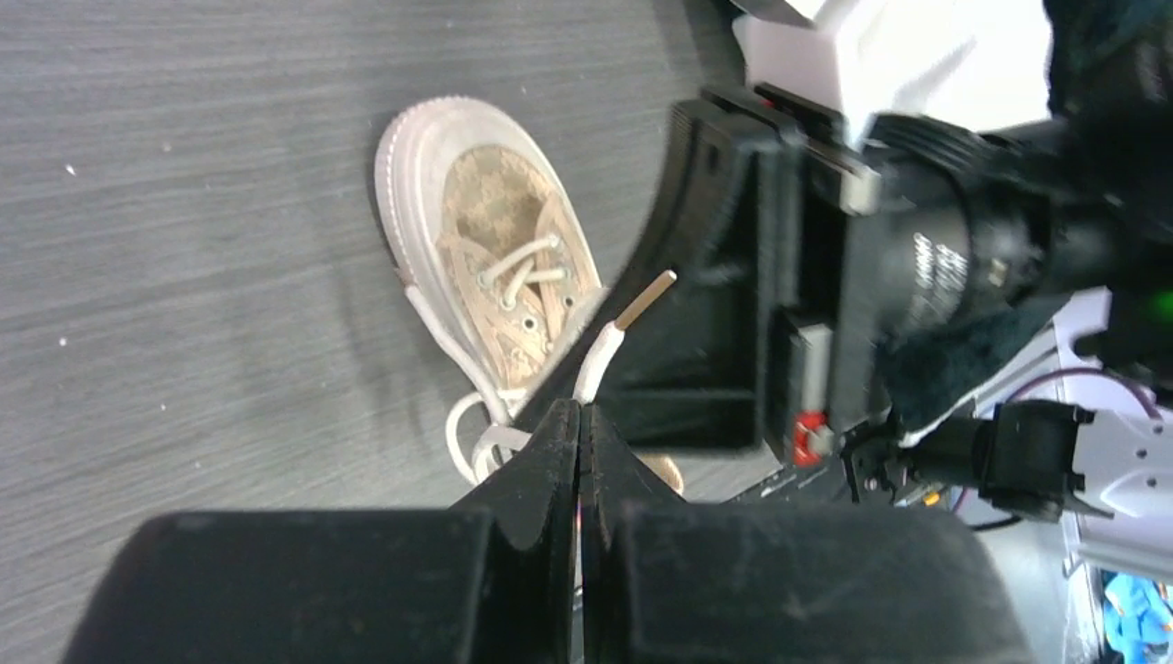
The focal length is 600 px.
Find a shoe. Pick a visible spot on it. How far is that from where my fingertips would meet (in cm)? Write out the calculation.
Where the fingertips would meet: at (576, 407), depth ≈ 14.9 cm
Shoe: at (494, 262), depth ≈ 29.7 cm
Ahead = object depth - fingertip depth = 29.7 - 14.9 = 14.8 cm
Right of the fingertips ≈ -4.3 cm
Down from the fingertips ≈ -5.4 cm
Distance = √(ahead² + right² + down²) = √(14.8² + (-4.3)² + (-5.4)²) = 16.3 cm
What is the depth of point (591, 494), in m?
0.086
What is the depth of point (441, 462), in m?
0.331
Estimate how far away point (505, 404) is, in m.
0.304
